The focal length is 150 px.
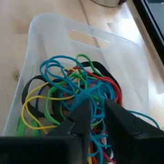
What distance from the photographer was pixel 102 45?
0.269m

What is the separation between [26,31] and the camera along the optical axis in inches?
9.11

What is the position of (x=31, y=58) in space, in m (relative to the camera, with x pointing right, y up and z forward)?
(-0.074, 0.035, 0.219)

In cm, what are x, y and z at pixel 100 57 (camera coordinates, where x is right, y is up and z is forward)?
(3.2, 4.3, 25.9)

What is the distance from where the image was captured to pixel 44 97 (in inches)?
6.31

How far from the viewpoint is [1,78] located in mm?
197

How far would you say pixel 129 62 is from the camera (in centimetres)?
27.7

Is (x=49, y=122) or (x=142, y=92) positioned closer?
(x=49, y=122)

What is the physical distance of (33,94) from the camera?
162 mm

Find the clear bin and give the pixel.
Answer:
(53, 38)

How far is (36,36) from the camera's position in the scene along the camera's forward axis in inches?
9.20

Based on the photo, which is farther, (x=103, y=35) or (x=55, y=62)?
(x=103, y=35)

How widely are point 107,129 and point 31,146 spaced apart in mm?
70

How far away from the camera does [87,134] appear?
0.061 m

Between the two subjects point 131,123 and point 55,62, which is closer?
point 131,123

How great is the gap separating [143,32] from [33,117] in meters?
0.288

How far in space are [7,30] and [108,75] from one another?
163 mm

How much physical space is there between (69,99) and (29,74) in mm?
78
